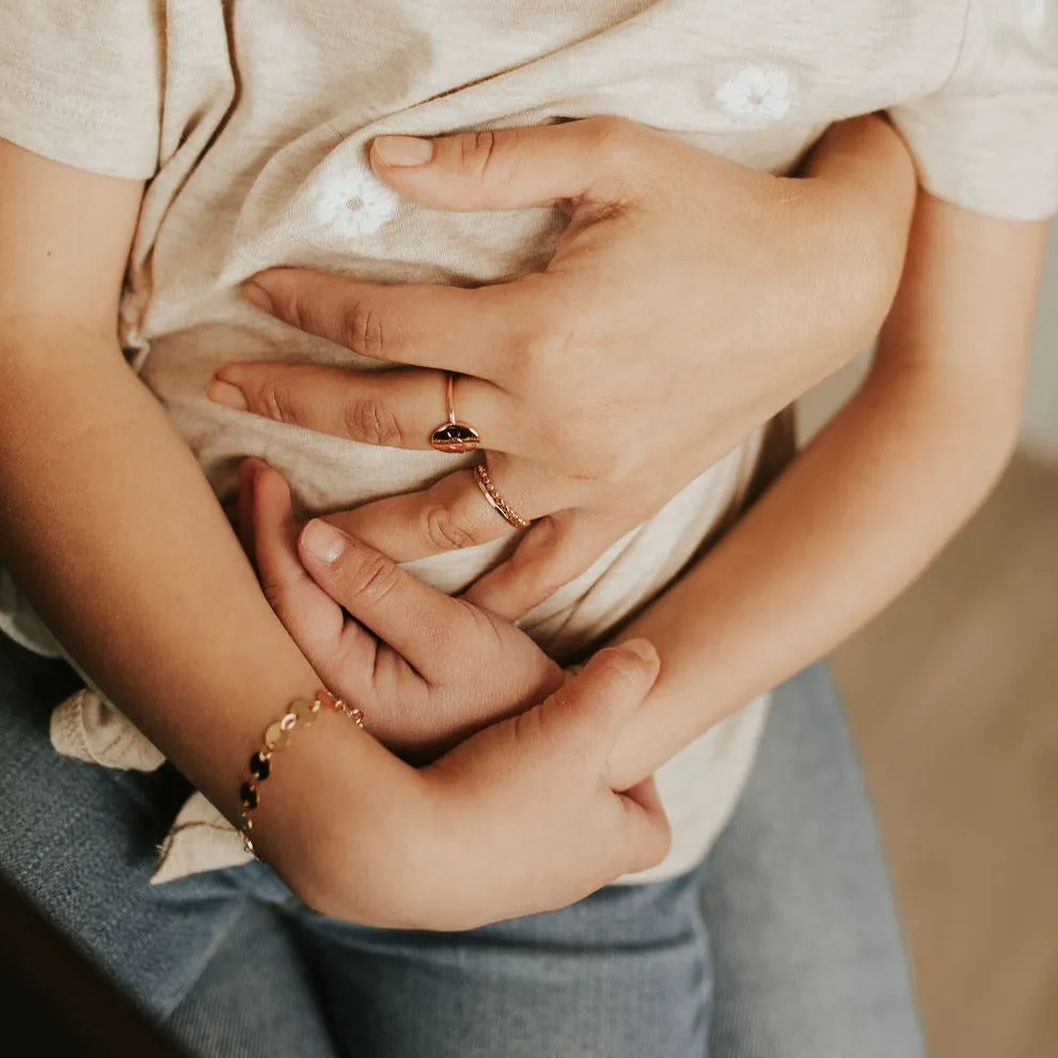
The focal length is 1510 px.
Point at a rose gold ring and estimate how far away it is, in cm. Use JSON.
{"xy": [454, 429], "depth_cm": 37.3}
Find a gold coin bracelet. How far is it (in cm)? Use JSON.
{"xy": [280, 741], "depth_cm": 36.6}
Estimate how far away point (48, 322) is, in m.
0.37
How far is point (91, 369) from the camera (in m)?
0.38
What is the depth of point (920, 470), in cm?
44.3
